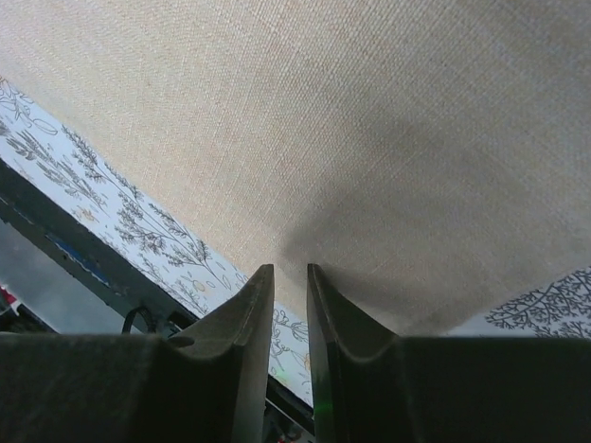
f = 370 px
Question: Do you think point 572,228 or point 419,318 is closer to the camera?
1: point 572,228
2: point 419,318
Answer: 1

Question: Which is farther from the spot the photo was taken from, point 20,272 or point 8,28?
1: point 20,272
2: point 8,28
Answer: 1

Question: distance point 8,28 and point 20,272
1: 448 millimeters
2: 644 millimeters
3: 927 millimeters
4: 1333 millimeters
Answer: 1

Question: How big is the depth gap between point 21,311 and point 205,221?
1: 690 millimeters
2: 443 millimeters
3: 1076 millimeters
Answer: 1

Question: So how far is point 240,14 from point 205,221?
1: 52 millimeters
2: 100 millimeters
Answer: 2

